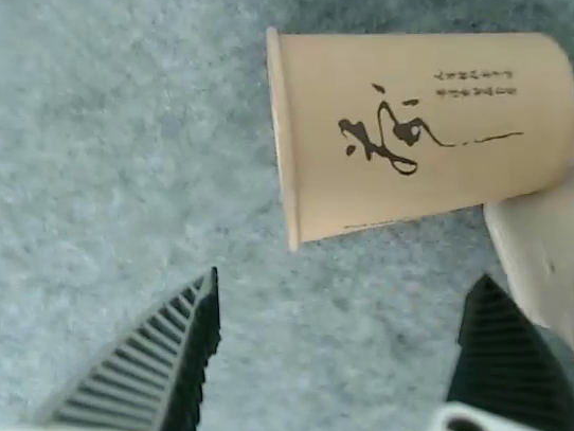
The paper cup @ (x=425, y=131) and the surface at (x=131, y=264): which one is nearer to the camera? It looks like the paper cup @ (x=425, y=131) is nearer.
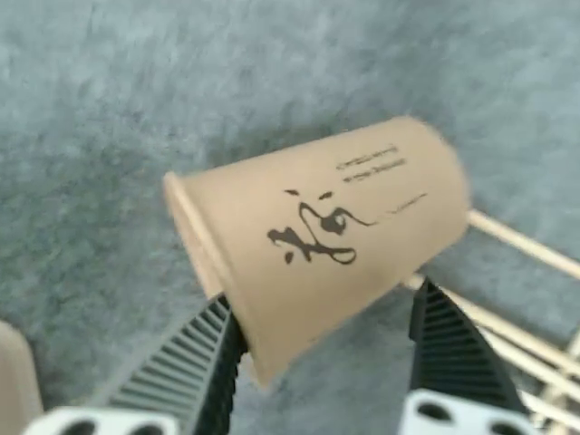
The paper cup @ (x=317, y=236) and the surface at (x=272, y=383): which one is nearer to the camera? It looks like the paper cup @ (x=317, y=236) is nearer.
